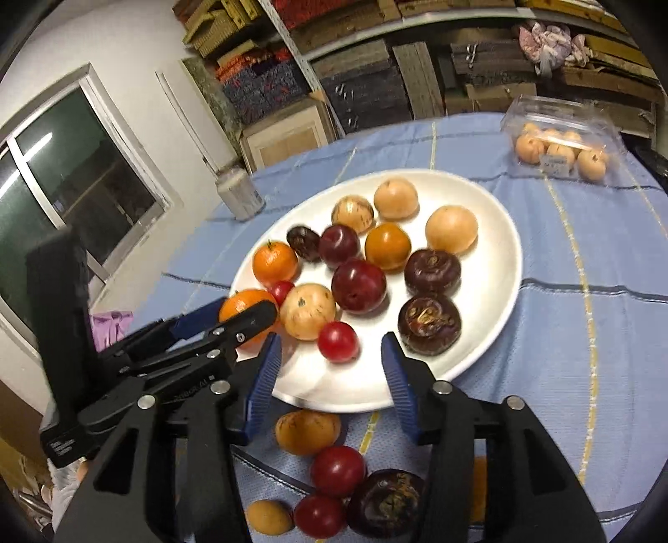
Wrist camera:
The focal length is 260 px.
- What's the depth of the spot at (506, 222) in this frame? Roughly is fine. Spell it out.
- sixteen centimetres
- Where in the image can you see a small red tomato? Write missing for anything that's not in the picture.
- (337, 341)
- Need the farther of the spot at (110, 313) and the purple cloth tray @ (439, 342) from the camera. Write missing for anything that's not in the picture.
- missing
